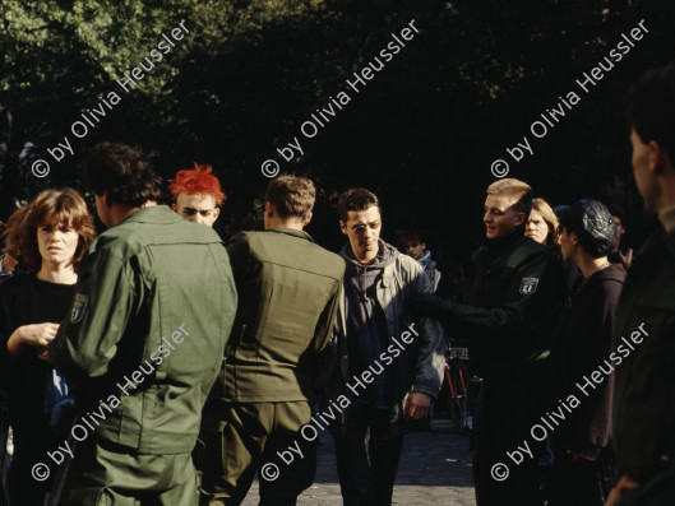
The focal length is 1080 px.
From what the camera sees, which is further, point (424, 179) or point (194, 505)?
point (424, 179)

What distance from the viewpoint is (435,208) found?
23210mm

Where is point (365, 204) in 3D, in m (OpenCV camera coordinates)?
(0.15, -0.26, 5.71)

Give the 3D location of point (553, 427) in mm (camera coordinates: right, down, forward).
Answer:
(1024, 830, 5125)

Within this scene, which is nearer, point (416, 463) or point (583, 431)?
point (583, 431)

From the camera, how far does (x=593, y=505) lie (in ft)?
15.3

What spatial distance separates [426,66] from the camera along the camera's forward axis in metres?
21.6

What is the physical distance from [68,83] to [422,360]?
24429mm

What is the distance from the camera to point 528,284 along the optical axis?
514 centimetres

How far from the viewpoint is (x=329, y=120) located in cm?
2399

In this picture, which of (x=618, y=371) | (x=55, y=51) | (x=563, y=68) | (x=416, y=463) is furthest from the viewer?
(x=55, y=51)

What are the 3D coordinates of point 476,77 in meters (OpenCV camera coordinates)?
(2.91, -3.68, 22.57)

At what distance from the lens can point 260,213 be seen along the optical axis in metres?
32.3

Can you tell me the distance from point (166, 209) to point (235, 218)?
2789 cm

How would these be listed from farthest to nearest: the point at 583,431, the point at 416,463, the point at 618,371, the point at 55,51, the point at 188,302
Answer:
the point at 55,51, the point at 416,463, the point at 583,431, the point at 188,302, the point at 618,371

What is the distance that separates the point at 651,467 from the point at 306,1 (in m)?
29.0

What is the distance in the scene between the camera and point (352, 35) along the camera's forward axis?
23374 mm

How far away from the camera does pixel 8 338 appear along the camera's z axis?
444cm

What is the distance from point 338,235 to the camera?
29156mm

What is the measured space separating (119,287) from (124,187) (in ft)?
1.52

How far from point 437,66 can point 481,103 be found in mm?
1451

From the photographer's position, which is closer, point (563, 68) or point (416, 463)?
point (416, 463)

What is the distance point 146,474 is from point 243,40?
26703 mm
